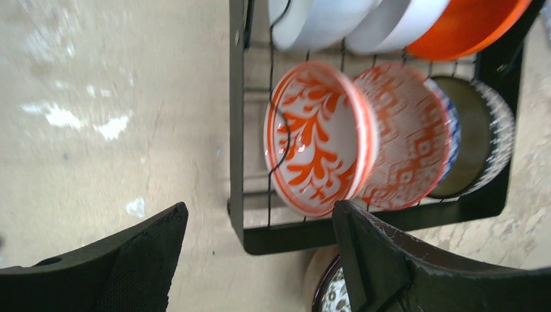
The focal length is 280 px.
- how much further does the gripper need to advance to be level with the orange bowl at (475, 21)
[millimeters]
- Approx. 181 mm.
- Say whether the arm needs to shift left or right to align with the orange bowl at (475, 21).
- Right.
